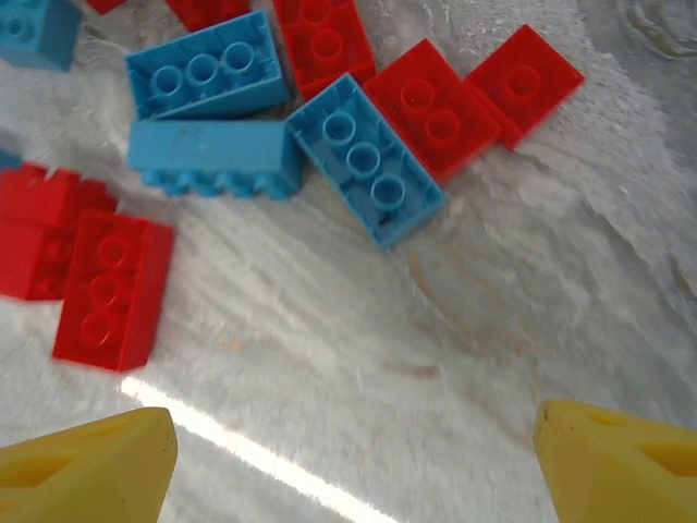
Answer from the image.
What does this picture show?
Red and blue toy building bricks lie scattered on a grey, marble-like surface, with two yellow gripper fingers at the bottom corners.
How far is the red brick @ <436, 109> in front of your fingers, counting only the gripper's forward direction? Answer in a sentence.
The fingertips would draw even with the red brick @ <436, 109> after a forward move of 4.1 in.
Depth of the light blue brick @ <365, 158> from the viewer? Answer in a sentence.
The scene depth at the light blue brick @ <365, 158> is 6.6 in.
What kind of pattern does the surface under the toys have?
Grey marble-like streaks with some brownish veins
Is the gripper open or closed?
The gripper is open, with its two fingers far apart.
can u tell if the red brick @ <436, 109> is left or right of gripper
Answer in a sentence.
From the hand's current position, the red brick @ <436, 109> is to the right.
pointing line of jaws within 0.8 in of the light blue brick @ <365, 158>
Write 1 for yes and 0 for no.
0
